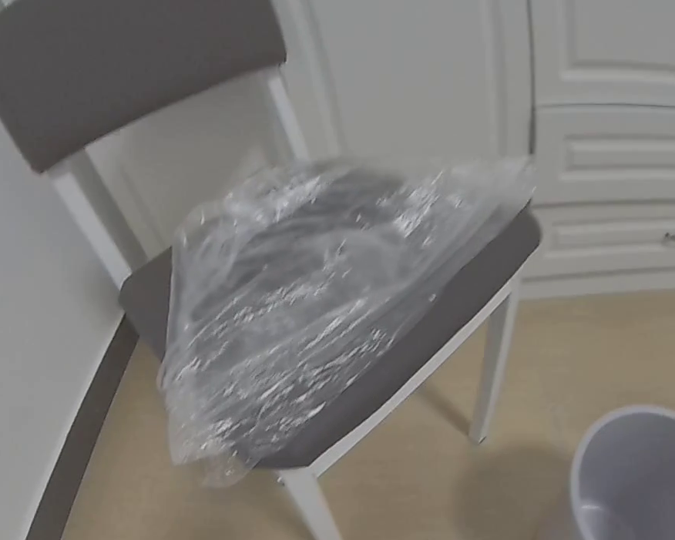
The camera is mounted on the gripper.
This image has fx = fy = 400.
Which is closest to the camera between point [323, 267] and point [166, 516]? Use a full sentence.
For point [323, 267] versus point [166, 516], closer to the camera is point [323, 267].

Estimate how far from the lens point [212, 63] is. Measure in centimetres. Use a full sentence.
Point [212, 63] lies at roughly 49.4 cm from the camera.

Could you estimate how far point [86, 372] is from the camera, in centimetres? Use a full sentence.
Measured from the camera, point [86, 372] is 80.9 cm away.

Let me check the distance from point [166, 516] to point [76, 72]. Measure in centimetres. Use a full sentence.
A string stretched from point [166, 516] to point [76, 72] would measure 73.9 cm.

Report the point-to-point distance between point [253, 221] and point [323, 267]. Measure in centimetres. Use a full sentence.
The real-world distance between point [253, 221] and point [323, 267] is approximately 13.9 cm.

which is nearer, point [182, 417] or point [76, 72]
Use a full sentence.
For point [182, 417] versus point [76, 72], closer to the camera is point [182, 417].

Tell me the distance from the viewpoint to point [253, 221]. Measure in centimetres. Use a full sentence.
The picture puts point [253, 221] at a depth of 44.3 cm.

